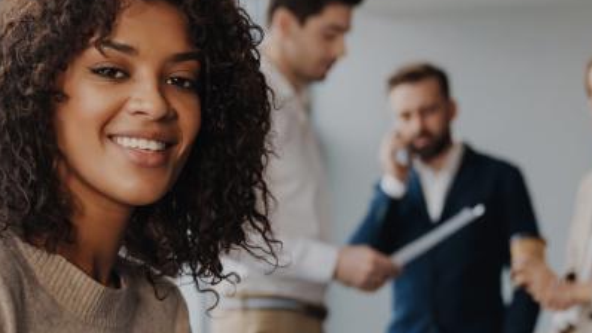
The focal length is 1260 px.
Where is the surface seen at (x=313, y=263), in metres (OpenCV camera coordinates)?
(0.04, 0.22, 2.78)

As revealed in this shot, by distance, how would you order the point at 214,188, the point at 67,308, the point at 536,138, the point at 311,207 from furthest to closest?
the point at 536,138, the point at 311,207, the point at 214,188, the point at 67,308

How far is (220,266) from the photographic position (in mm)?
1661

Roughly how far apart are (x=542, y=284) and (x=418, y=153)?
2.62ft

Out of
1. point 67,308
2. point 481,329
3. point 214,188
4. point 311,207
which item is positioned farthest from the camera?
point 481,329

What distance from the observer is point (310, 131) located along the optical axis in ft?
9.56

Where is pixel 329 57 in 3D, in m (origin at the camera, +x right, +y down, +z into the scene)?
(0.08, -0.27, 3.08)

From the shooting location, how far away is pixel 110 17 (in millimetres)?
1388

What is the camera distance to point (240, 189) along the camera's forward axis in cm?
164

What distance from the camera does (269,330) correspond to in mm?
2745

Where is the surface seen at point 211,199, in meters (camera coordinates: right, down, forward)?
(-0.11, 0.04, 1.62)

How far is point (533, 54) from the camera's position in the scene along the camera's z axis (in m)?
7.02

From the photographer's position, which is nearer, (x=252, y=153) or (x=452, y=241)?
(x=252, y=153)

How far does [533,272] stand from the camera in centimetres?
310

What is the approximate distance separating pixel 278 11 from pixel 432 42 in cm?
414

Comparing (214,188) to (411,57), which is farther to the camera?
(411,57)

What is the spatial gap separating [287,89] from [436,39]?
4.35m

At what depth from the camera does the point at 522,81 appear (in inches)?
276

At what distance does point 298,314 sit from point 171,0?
1.46 metres

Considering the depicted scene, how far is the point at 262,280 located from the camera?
280 centimetres

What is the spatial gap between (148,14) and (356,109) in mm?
5690

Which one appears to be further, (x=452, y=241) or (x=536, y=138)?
(x=536, y=138)

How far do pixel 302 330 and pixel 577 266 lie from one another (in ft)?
3.19
